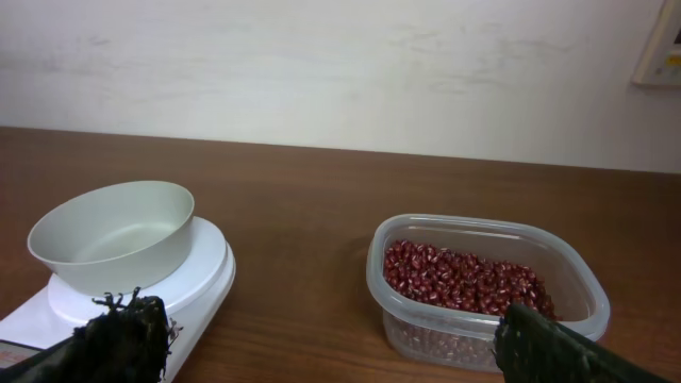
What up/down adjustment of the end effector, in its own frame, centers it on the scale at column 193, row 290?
down 118 millimeters

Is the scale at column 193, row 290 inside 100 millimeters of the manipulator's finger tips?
no

